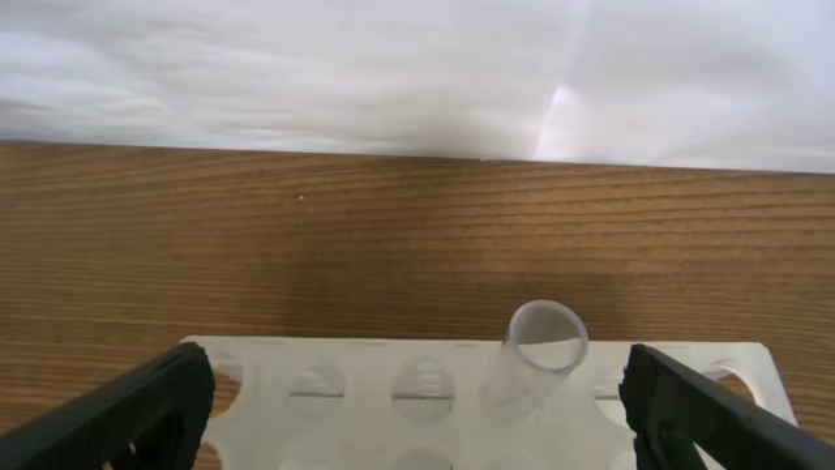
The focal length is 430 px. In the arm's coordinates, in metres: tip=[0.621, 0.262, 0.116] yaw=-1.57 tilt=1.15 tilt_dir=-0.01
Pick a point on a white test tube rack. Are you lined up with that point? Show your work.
White test tube rack: pixel (431, 405)
Going straight down, the gripper lands at: (424, 395)
Offset right in the picture ≈ 0.002 m
Offset up in the picture ≈ -0.003 m
Picture right, in the arm's axes = (cos(yaw), sin(yaw)) = (cos(-1.57), sin(-1.57)) = (0.001, -1.000)
Picture up, in the arm's axes = (-sin(yaw), cos(yaw)) = (1.000, 0.001)
Move = offset right × picture right + offset up × picture up = 0.002 × (0.001, -1.000) + (-0.003) × (1.000, 0.001) = (-0.003, -0.002) m
Target = tip + move = (0.621, 0.262) + (-0.003, -0.002) = (0.618, 0.260) m
Distance to move = √((-0.003)² + (-0.002)²) = 0.004 m
Lined up (within 0.02 m)? 0.004 < 0.02, so yes
